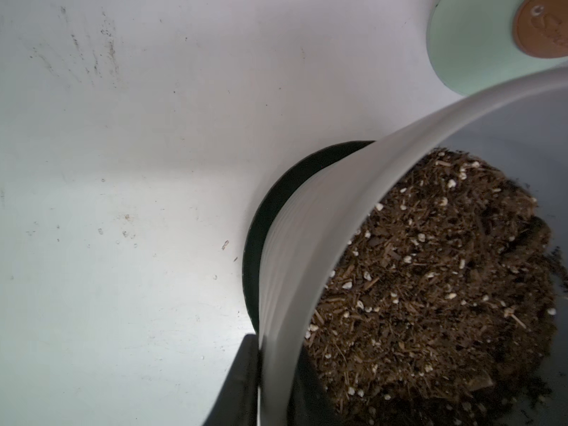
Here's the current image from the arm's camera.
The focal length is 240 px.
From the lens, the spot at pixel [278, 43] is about 223 millimeters away.
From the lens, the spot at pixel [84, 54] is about 203 millimeters away.
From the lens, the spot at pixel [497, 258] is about 149 millimeters away.
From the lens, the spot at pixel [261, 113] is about 225 millimeters away.
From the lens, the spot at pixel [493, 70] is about 208 millimeters away.
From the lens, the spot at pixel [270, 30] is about 221 millimeters away.
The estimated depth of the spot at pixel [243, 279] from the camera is 227 millimeters.
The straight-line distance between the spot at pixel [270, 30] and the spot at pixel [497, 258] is 244 millimeters.
